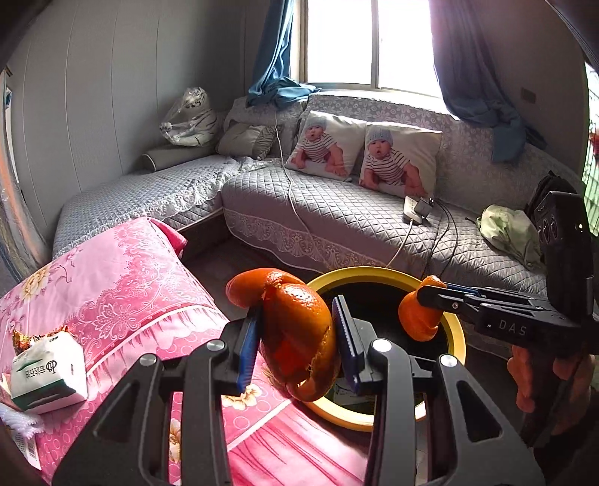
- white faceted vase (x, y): not found
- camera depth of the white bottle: no white bottle in view
- the grey quilted corner sofa at <337, 209> camera depth: 80 cm
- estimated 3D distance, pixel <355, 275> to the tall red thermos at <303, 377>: no tall red thermos in this image
- viewer distance to the yellow-rimmed black trash bin: 38 cm
- pixel <257, 128> depth estimate: 147 cm
- pink flowered bed position in the image: <124, 284>
- farther from lens, pixel <279, 286> or pixel <152, 103>: pixel <152, 103>
